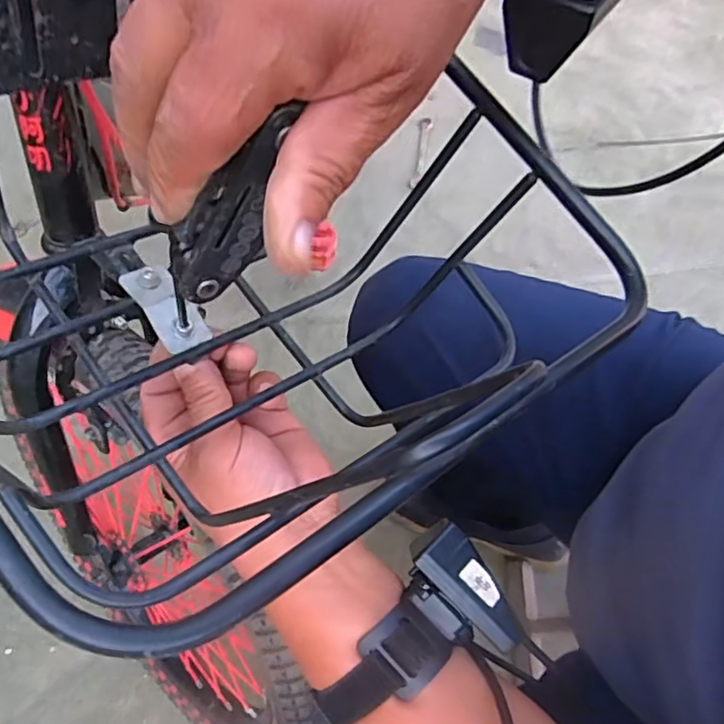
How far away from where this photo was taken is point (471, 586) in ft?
0.977

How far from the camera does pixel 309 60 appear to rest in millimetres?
177

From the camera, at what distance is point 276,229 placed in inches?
7.34

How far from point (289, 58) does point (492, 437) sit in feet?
1.225

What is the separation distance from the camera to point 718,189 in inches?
48.23

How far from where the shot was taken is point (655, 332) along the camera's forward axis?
486 millimetres

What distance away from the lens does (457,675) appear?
275 millimetres

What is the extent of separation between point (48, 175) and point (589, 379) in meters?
0.385

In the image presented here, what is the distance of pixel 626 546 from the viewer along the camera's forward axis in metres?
0.351

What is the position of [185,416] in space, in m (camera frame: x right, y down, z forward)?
(-0.097, 0.032, 0.318)

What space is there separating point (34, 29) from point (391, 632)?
0.300 meters

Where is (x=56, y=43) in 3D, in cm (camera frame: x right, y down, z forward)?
(-13.0, -12.8, 26.7)

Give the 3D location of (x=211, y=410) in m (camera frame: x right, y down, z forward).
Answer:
(-0.077, 0.027, 0.297)

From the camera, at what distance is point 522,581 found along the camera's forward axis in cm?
79.3

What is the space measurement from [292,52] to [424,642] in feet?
0.789

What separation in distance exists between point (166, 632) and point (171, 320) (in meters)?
0.198

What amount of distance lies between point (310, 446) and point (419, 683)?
0.447ft

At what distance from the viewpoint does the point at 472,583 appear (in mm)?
298
